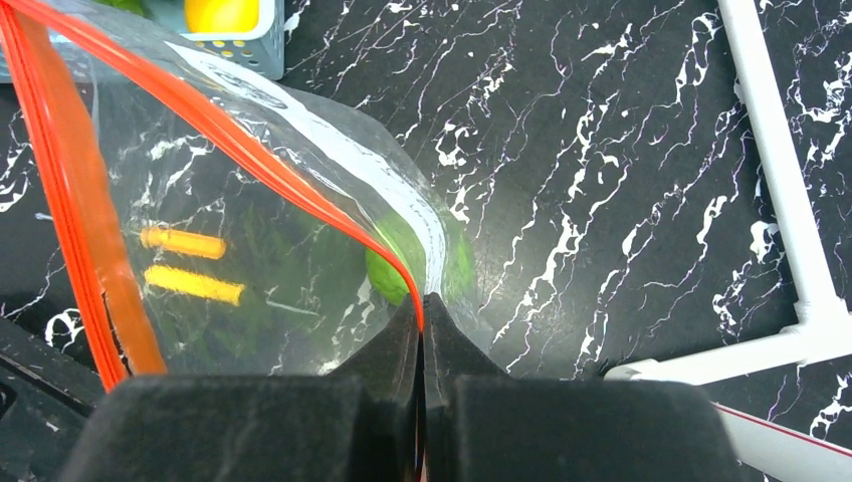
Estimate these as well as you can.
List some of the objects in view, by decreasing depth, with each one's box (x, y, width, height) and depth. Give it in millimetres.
- white pipe frame: [605, 0, 247, 482]; 373 mm
- yellow object: [140, 227, 87, 32]; 363 mm
- yellow object: [144, 265, 101, 41]; 361 mm
- light blue plastic basket: [0, 0, 285, 83]; 328 mm

